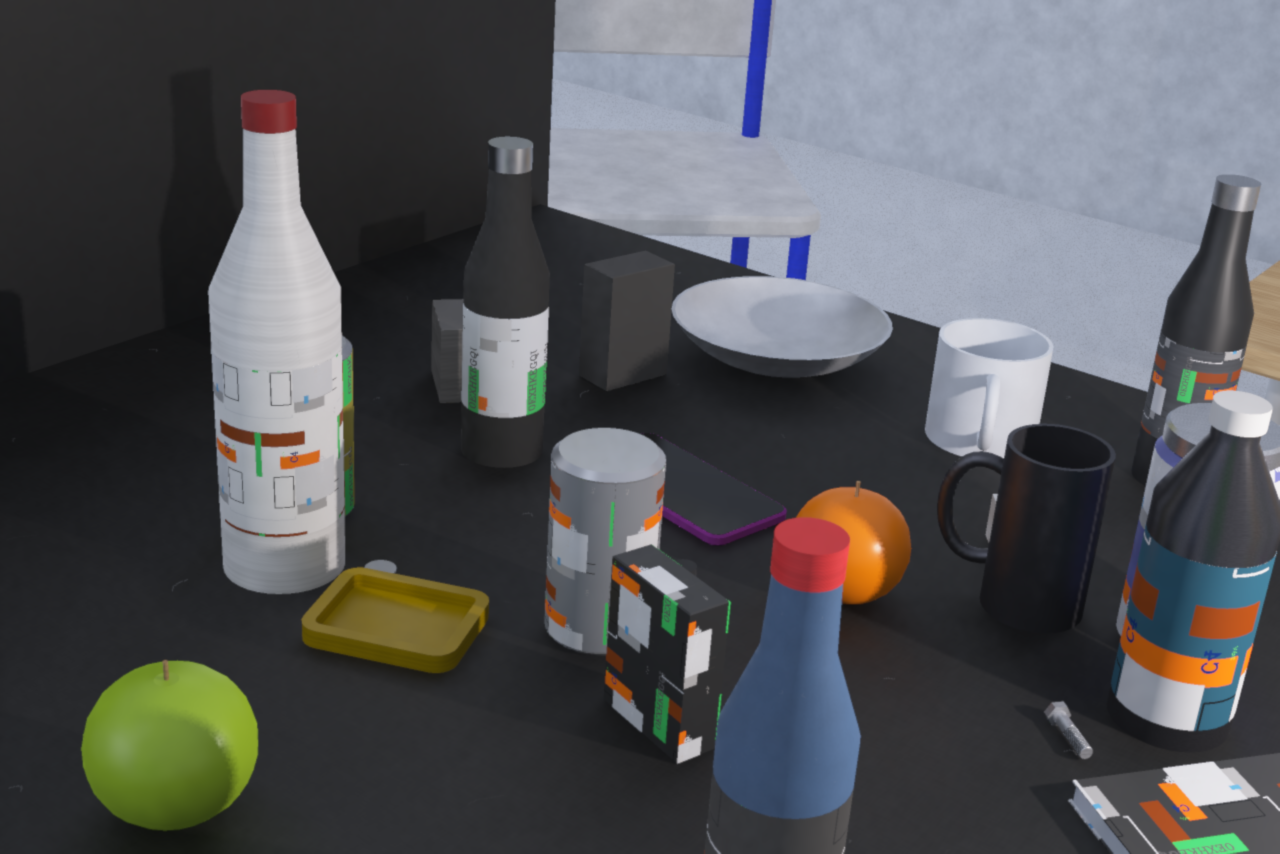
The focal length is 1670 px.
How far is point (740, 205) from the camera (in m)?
2.295
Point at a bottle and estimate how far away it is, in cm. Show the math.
Location: (505, 319)
Endpoints: (500, 467), (511, 137)
Size in pixels = √((511 - 500)² + (467 - 137)²) = 330 px
Physical size ≈ 23.6 cm
Depth = focal length × physical size / size in pixels = 1670 × 23.6 / 330 = 119.4 cm
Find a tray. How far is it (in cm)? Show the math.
Location: (396, 619)
Endpoints: (314, 603), (476, 635)
Size in pixels = √((476 - 314)² + (635 - 603)²) = 165 px
Physical size ≈ 10.1 cm
Depth = focal length × physical size / size in pixels = 1670 × 10.1 / 165 = 102.2 cm
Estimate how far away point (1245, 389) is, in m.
3.001
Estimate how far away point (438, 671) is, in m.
0.964
